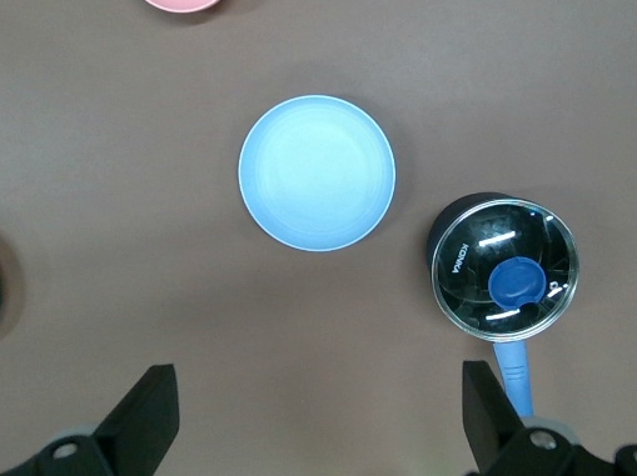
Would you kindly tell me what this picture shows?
It shows a gripper's view of a greyish-brown surface holding a blue plate and a lidded pan, with a bit of something pink at the top edge.

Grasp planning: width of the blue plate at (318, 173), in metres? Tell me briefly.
Roughly 0.203 metres.

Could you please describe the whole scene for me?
A light blue plate and a dark pan with a glass lid and blue handle sit on a plain greyish-brown surface. Part of a pink object shows at the top edge, and a dark object is just visible at the left edge. Two black gripper fingers reach in from the bottom of the view.

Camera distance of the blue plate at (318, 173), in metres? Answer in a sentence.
I'd say 0.645 metres.

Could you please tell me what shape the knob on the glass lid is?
The knob is round.

